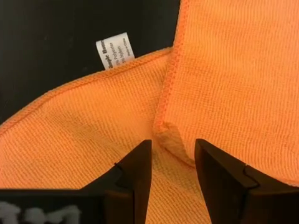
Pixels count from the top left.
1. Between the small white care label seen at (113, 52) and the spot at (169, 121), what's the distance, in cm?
About 6 centimeters.
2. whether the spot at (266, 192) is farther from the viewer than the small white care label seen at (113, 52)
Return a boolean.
False
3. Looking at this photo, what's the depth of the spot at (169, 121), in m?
About 0.12 meters.
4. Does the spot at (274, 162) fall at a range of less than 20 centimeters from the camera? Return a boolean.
True
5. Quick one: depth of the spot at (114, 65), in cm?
About 13 centimeters.
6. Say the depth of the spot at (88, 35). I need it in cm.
About 14 centimeters.
